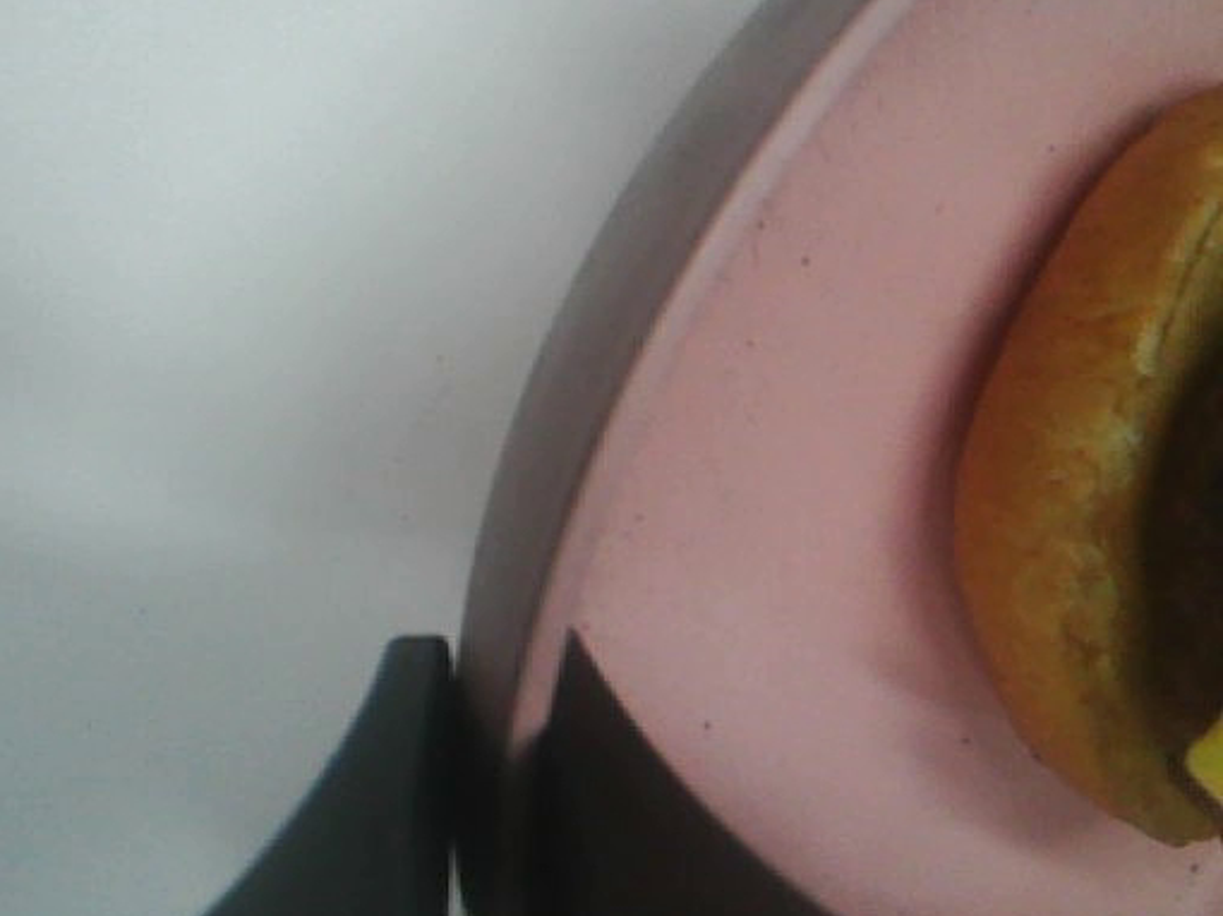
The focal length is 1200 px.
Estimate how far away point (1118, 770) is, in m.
0.134
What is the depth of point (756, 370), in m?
0.119
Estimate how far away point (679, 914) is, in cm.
7.1
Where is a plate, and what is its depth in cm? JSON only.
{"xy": [768, 475], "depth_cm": 12.4}
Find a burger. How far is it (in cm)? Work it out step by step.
Position in the image: (1092, 526)
Edges: (1088, 190), (1088, 797)
Apparent size = 797 − 190 = 607 px
Real size ≈ 6.8 cm
Distance from the camera = focal length × real size / apparent size = 1200 × 6.8 / 607 = 13.4 cm
